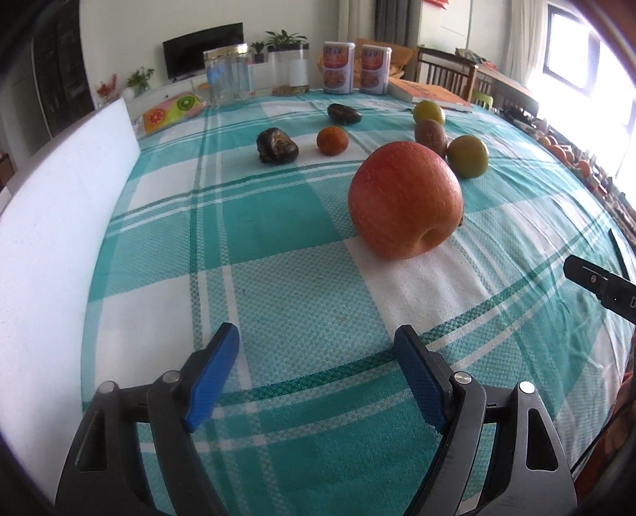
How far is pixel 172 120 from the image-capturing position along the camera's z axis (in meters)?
0.33

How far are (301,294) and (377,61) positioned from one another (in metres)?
0.52

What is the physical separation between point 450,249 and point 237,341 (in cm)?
14.8

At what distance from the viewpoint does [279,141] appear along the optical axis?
21.0 cm

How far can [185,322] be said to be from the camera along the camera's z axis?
4.79 inches

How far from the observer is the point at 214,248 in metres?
0.15

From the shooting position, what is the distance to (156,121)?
313 millimetres

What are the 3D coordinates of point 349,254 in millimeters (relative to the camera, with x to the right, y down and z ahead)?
(21, -5, 152)

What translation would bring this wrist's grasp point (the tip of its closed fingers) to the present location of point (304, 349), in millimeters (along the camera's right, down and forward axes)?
(-5, 8, -15)

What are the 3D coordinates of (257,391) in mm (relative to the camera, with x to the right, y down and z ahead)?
(-27, 60, 101)

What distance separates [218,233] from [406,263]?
129 millimetres

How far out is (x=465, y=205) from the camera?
0.19 m

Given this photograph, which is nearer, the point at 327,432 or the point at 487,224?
the point at 327,432

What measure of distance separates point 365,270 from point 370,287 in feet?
0.04

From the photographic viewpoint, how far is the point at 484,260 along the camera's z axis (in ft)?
0.49

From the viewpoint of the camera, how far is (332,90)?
1.354 feet

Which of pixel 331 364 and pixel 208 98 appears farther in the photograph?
pixel 208 98

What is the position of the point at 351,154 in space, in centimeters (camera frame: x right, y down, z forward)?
(3.9, -11.3, 23.5)

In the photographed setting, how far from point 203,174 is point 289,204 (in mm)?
108

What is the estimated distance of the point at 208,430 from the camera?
8.7 cm

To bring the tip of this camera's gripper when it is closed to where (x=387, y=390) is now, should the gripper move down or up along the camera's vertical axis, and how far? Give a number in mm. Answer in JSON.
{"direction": "down", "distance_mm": 25}

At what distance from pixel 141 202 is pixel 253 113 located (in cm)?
24.1

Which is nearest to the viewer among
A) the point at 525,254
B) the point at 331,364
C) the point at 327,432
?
the point at 327,432

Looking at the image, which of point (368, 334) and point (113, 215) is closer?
point (368, 334)

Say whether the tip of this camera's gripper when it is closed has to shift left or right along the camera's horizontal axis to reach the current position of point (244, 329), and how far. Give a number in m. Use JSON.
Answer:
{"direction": "left", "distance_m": 0.036}

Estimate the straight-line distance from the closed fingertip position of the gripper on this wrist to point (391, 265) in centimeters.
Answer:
6.0

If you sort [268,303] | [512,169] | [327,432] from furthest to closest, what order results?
[512,169]
[268,303]
[327,432]
